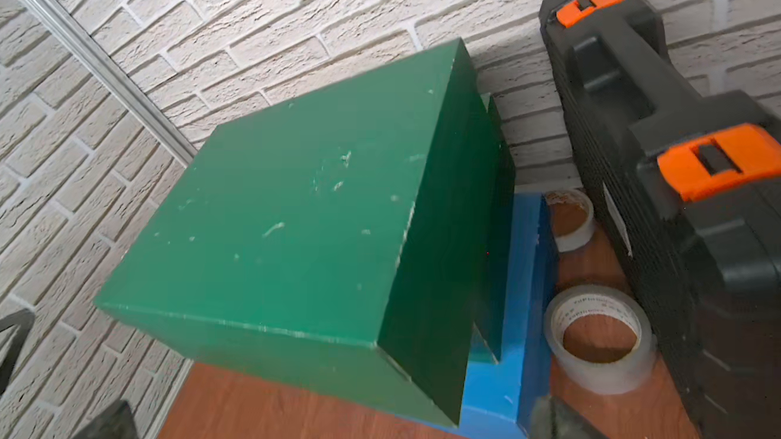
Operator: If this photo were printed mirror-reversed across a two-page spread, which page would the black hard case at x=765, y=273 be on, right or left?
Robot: left
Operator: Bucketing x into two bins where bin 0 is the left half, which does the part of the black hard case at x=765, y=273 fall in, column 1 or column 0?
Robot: column 1
